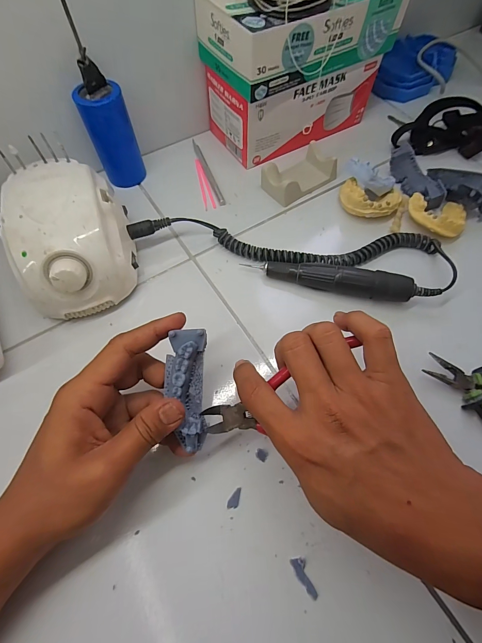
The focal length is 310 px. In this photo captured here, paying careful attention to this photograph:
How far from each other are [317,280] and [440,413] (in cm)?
16.6

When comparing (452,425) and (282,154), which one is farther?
(282,154)

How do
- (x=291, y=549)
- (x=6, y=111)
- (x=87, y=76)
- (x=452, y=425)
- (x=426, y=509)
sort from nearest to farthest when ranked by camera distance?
(x=426, y=509)
(x=291, y=549)
(x=452, y=425)
(x=87, y=76)
(x=6, y=111)

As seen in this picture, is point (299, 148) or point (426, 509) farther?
point (299, 148)

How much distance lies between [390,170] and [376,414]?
0.347 m

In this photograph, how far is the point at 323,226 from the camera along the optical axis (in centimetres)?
37.1

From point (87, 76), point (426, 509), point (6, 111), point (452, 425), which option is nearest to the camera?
point (426, 509)

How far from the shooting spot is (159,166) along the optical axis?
1.381 ft

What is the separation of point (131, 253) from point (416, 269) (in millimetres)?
308

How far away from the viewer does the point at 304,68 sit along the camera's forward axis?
1.090 ft

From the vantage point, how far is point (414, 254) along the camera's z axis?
34.9cm

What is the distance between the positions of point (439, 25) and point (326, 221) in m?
0.496

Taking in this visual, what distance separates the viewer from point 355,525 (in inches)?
6.74

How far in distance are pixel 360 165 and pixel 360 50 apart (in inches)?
5.25

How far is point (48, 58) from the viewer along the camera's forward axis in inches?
14.30

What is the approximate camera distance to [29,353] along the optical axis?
300mm

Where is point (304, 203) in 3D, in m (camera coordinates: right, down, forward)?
(0.079, -0.148, 0.387)

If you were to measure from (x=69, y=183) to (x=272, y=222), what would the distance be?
0.215m

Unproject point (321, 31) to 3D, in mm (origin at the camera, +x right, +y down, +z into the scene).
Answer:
(81, -290, 310)

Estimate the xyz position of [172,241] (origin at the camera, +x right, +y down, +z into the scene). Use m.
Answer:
(-0.081, -0.093, 0.363)

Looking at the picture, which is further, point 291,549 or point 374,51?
point 374,51

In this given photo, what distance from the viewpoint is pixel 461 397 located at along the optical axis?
275 millimetres

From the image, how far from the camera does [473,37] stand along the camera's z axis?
59.0 centimetres
